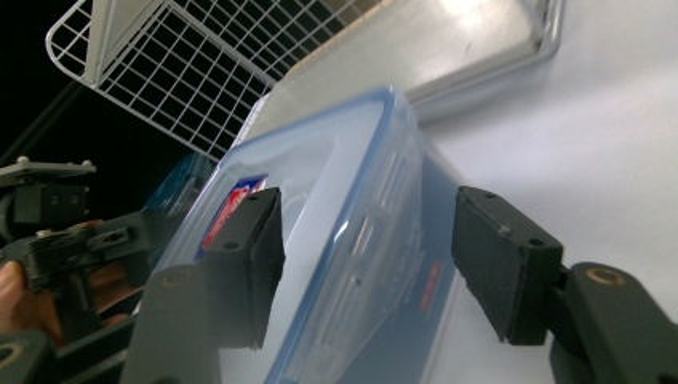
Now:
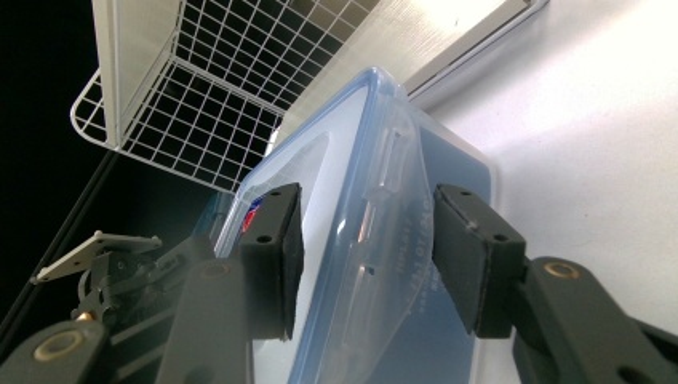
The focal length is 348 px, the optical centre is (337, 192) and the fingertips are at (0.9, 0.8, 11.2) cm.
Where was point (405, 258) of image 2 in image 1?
[389, 272]
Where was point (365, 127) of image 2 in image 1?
[376, 146]
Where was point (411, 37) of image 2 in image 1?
[421, 49]
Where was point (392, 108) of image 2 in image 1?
[403, 133]
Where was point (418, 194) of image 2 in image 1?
[411, 216]
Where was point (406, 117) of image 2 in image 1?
[414, 144]
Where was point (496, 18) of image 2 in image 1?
[505, 56]
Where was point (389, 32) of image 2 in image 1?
[399, 35]
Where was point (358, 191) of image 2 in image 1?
[361, 207]
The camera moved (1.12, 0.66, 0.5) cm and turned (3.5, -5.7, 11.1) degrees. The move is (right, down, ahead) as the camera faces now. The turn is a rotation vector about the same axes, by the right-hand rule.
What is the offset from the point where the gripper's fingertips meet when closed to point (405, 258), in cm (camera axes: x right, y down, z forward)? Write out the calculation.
Match in image 1: (389, 272)
Lens distortion: small
With the camera's turn undone = (389, 272) rotated by (-3.5, 5.7, -11.1) degrees = (443, 281)
Parallax in x = 443 - 405 = 38 px
Pixels from centre = 443 - 337 = 106 px
Depth = (focal length × move right - pixels from centre × move ahead) / parallax = (348 × 1.12 - 106 × 0.5) / 38 = (389.76 - 53) / 38 = 336.76 / 38 = 8.9 cm
Right of the camera = (x - centre x) × depth / focal length = (405 - 337) × 8.9 / 348 = 1.7 cm
Down from the camera = (y - centre y) × depth / focal length = (258 - 192) × 8.9 / 348 = 1.7 cm
Offset = (right, down, depth) - fingertips = (1.7, 1.7, 8.9) - (0.9, 0.8, 11.2) = (0.8, 0.9, -2.3) cm
Between the fingers? maybe
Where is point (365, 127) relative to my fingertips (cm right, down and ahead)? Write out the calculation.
Match in image 1: (376, 146)
Lens distortion: small
With the camera's turn undone = (376, 146) rotated by (-3.5, 5.7, -11.1) degrees = (403, 157)
Parallax in x = 403 - 365 = 38 px
Pixels from centre = 403 - 337 = 66 px
Depth = (focal length × move right - pixels from centre × move ahead) / parallax = (348 × 1.12 - 66 × 0.5) / 38 = (389.76 - 33) / 38 = 356.76 / 38 = 9.4 cm
Right of the camera = (x - centre x) × depth / focal length = (365 - 337) × 9.4 / 348 = 0.8 cm
Down from the camera = (y - centre y) × depth / focal length = (127 - 192) × 9.4 / 348 = -1.8 cm
Offset = (right, down, depth) - fingertips = (0.8, -1.8, 9.4) - (0.9, 0.8, 11.2) = (-0.1, -2.6, -1.8) cm
Between the fingers? no
